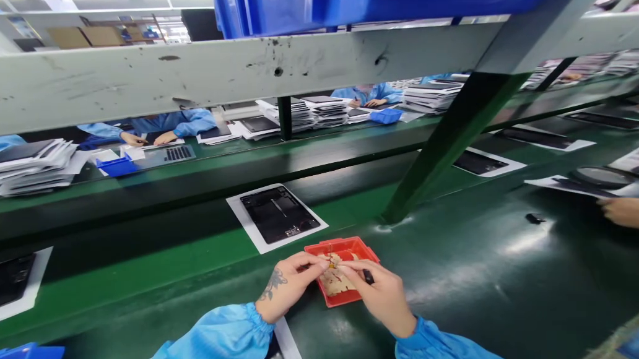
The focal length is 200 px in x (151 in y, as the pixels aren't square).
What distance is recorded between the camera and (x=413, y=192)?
429 millimetres

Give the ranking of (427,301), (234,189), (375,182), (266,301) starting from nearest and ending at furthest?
(266,301)
(427,301)
(234,189)
(375,182)

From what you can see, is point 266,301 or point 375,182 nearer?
point 266,301

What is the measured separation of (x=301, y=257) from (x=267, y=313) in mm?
105

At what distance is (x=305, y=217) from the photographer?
54.7cm

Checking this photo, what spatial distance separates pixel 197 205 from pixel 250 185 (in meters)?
0.198

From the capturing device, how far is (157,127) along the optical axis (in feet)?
3.480

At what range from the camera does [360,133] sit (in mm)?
1212

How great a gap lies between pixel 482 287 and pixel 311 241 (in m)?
0.349

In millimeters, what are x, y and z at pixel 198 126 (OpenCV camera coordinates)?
(-663, -387, 1020)

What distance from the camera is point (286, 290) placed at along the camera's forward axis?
0.246 m

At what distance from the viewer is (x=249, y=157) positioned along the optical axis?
0.951 metres

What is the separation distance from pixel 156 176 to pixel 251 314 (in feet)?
2.734

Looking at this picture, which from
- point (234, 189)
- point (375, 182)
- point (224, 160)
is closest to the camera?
point (234, 189)

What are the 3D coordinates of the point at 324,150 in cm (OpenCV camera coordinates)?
(2.1, -20.5, 113.2)

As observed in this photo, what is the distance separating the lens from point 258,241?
0.462 metres

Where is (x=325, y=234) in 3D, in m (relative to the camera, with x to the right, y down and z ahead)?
(0.013, 0.188, 0.499)

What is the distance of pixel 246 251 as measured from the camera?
1.414 feet

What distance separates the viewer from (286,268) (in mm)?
272

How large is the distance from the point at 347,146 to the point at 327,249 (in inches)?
34.39

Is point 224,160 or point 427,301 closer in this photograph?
point 427,301

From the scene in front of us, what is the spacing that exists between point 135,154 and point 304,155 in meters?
0.851

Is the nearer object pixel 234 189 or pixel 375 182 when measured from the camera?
pixel 234 189
